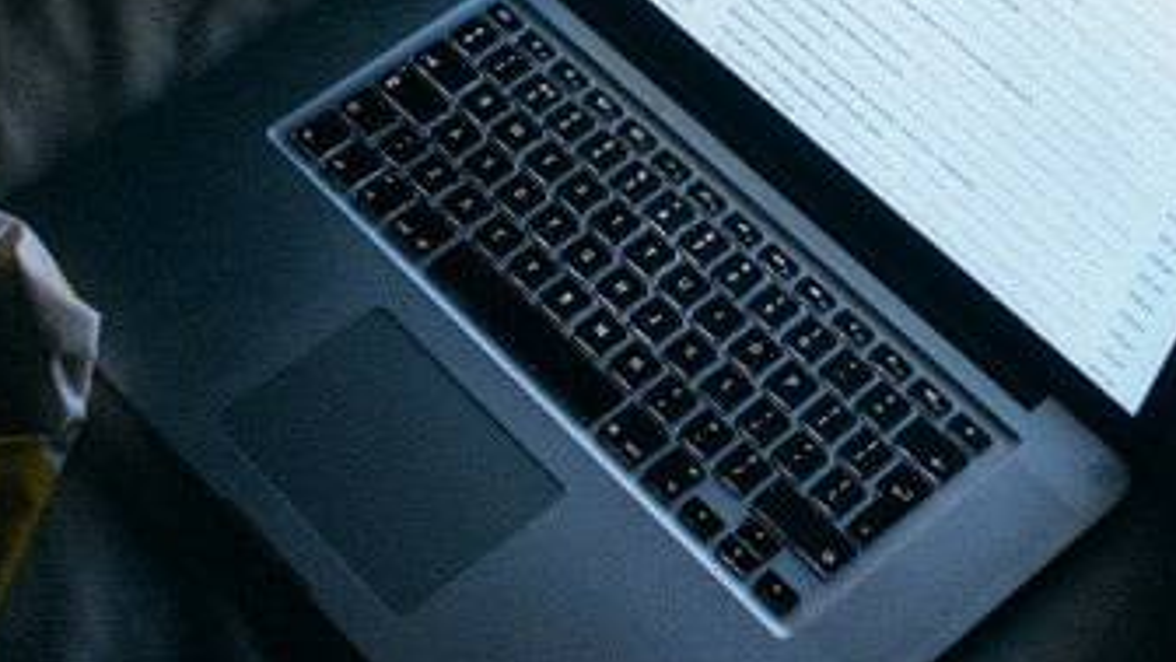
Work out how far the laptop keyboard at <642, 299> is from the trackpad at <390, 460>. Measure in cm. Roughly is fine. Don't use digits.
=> twelve centimetres
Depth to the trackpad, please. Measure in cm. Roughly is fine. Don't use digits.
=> eighty-nine centimetres
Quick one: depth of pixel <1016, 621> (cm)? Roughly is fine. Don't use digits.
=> eighty-eight centimetres
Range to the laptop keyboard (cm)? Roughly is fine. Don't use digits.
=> ninety-three centimetres
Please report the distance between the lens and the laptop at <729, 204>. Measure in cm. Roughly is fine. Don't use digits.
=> ninety-seven centimetres
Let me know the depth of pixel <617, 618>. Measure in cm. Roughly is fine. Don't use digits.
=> eighty-five centimetres
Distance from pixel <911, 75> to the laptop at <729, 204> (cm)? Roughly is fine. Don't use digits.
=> ten centimetres
